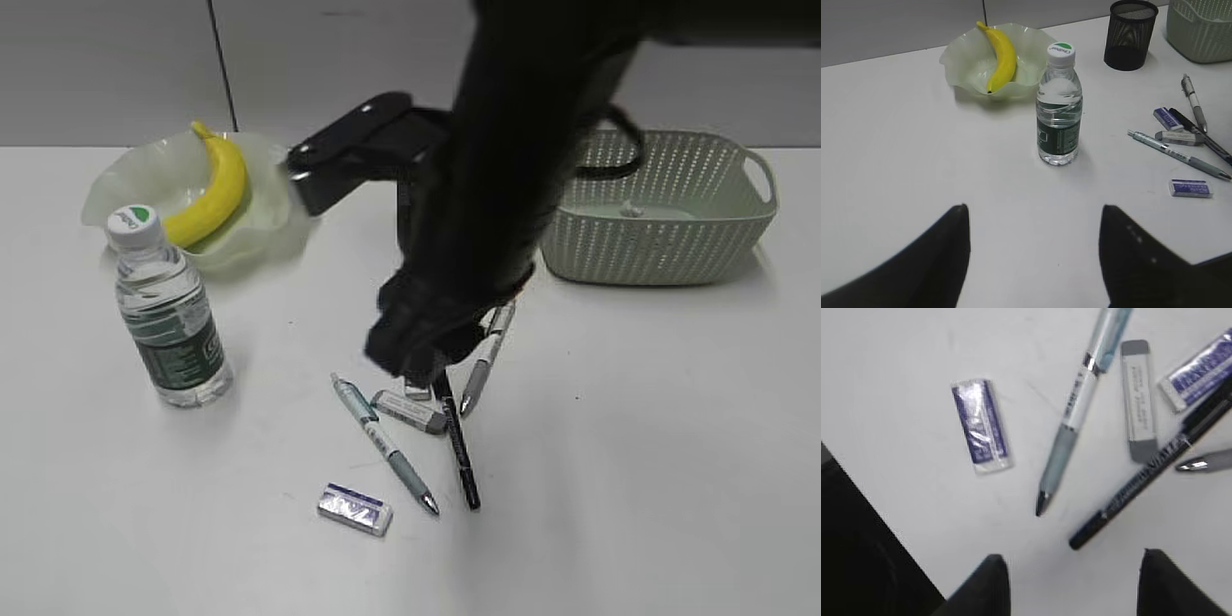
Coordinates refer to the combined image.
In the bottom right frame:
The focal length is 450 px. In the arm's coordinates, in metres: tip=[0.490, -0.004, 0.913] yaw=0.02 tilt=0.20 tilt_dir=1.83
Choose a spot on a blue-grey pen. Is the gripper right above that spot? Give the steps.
Blue-grey pen: pixel (1082, 394)
Spot straight below the gripper: (1083, 484)
Error right in the image ≈ 0.000 m
Error up in the image ≈ 0.050 m
Image right, in the arm's axes = (cos(yaw), sin(yaw)) = (cos(0.02), sin(0.02)) = (1.000, 0.020)
Image up, in the arm's axes = (-sin(yaw), cos(yaw)) = (-0.020, 1.000)
Move = error right × image right + error up × image up = 0.000 × (1.000, 0.020) + 0.050 × (-0.020, 1.000) = (-0.001, 0.050) m
Target = tip + move = (0.490, -0.004) + (-0.001, 0.050) = (0.489, 0.046) m
Distance to move = √((-0.001)² + 0.050²) = 0.050 m
Lined up (within 0.02 m)? 0.050 ≥ 0.02, so no
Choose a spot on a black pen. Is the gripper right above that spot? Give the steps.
Black pen: pixel (1164, 460)
Spot straight below the gripper: (1083, 484)
Error right in the image ≈ 0.045 m
Error up in the image ≈ 0.014 m
Image right, in the arm's axes = (cos(yaw), sin(yaw)) = (cos(0.02), sin(0.02)) = (1.000, 0.020)
Image up, in the arm's axes = (-sin(yaw), cos(yaw)) = (-0.020, 1.000)
Move = error right × image right + error up × image up = 0.045 × (1.000, 0.020) + 0.014 × (-0.020, 1.000) = (0.045, 0.015) m
Target = tip + move = (0.490, -0.004) + (0.045, 0.015) = (0.535, 0.011) m
Distance to move = √(0.045² + 0.015²) = 0.047 m
Lined up (within 0.02 m)? 0.047 ≥ 0.02, so no
